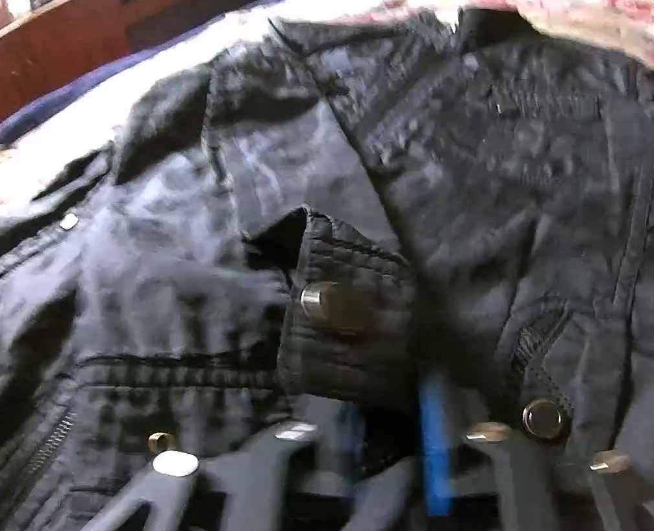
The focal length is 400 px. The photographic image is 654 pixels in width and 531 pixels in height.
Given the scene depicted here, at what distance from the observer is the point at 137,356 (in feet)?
0.41

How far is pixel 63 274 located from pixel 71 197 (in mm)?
130

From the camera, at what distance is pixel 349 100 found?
12.08 inches

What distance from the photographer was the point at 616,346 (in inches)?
4.59

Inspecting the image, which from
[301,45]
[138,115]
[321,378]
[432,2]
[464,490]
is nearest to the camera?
[464,490]

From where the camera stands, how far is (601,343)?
119 millimetres

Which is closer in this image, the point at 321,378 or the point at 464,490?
the point at 464,490

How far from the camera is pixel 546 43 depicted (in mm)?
341

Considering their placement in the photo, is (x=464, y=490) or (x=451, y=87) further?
(x=451, y=87)

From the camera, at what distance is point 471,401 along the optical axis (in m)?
0.09

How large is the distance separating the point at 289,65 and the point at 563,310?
30.7cm

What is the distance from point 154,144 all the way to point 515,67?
1.084 feet

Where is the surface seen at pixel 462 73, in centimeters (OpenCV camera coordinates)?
(12.2, -18.2, 32.9)

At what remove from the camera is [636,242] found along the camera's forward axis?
5.90 inches

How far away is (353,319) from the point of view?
0.327 feet

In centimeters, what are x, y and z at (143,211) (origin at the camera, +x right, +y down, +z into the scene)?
(-10.5, -2.9, 20.8)

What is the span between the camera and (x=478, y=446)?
6.9 cm

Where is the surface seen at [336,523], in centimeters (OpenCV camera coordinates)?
(0.0, 4.8, 6.3)

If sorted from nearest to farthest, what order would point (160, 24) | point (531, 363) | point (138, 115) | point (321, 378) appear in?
point (321, 378) < point (531, 363) < point (138, 115) < point (160, 24)

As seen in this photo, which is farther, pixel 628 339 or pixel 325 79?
pixel 325 79

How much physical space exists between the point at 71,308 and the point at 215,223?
0.273 ft

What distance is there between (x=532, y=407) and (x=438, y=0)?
829 mm

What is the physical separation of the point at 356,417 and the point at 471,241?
0.353 feet
